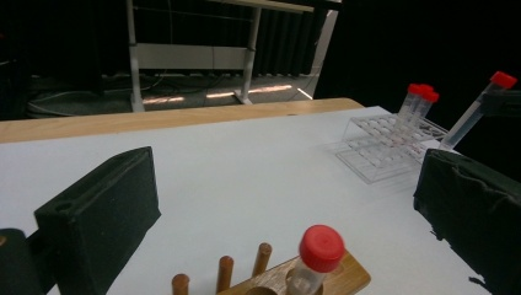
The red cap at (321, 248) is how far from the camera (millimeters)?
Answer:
~127 mm.
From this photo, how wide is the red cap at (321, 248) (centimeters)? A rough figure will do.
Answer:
~2 cm.
